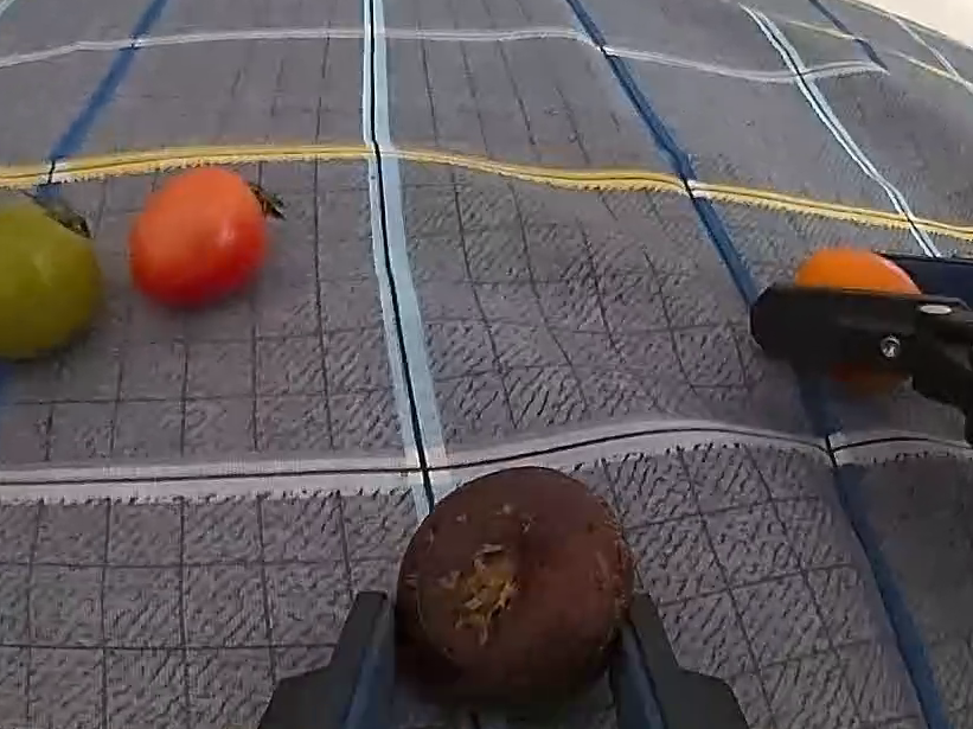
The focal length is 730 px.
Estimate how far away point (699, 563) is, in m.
0.15
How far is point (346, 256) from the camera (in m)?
0.18
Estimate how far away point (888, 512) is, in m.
0.16
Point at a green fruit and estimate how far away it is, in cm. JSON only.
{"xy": [25, 293], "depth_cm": 13.2}
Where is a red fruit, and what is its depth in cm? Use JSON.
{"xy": [197, 238], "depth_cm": 15.1}
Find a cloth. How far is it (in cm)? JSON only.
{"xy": [629, 97], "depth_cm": 26.6}
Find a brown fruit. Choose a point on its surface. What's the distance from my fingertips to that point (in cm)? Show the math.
Where the fingertips would meet: at (504, 619), depth ≈ 13.1 cm
Brown fruit: at (517, 595), depth ≈ 10.8 cm
Ahead = object depth - fingertip depth = 10.8 - 13.1 = -2.3 cm
Right of the fingertips ≈ 0.2 cm
Down from the fingertips ≈ -1.0 cm
Distance = sqrt(ahead^2 + right^2 + down^2) = sqrt((-2.3)^2 + 0.2^2 + (-1.0)^2) = 2.5 cm
